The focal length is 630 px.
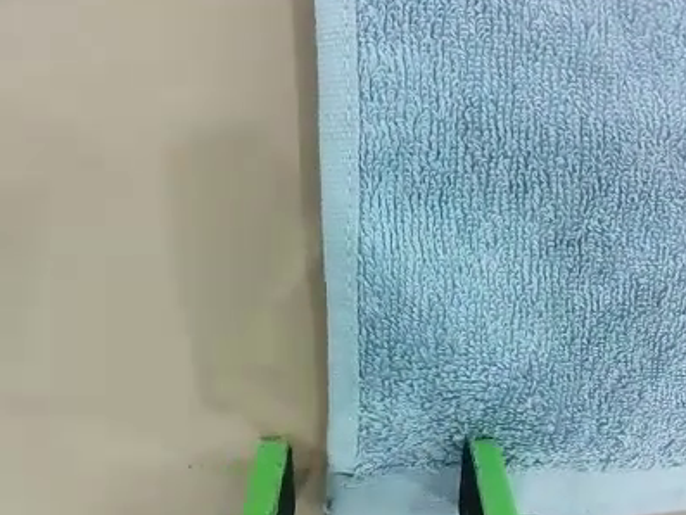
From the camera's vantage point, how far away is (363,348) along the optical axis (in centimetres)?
13.8

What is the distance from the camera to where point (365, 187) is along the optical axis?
0.419 feet

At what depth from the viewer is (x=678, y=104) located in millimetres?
123

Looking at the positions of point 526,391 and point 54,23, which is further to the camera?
point 526,391

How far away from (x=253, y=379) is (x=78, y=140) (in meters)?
0.07

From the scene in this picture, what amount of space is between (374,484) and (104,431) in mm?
69

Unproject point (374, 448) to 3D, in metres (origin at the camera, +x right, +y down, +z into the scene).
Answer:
(0.007, 0.046, 0.146)

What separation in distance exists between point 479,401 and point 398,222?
48 millimetres

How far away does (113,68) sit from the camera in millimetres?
120

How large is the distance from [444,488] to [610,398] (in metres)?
0.05

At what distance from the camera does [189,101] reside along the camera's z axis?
0.401ft

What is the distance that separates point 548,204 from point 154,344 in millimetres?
93

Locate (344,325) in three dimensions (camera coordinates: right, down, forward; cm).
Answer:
(0.0, 1.5, 13.6)

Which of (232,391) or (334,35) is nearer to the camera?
(334,35)

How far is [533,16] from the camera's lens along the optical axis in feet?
0.39

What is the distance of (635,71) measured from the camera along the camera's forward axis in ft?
0.40

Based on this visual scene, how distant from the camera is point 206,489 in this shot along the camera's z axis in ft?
0.49

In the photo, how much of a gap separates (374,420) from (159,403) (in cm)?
5.1

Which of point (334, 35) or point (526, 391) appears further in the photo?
point (526, 391)

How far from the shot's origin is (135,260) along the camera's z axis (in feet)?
0.43

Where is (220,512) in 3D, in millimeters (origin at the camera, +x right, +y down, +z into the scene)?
(-32, 65, 151)
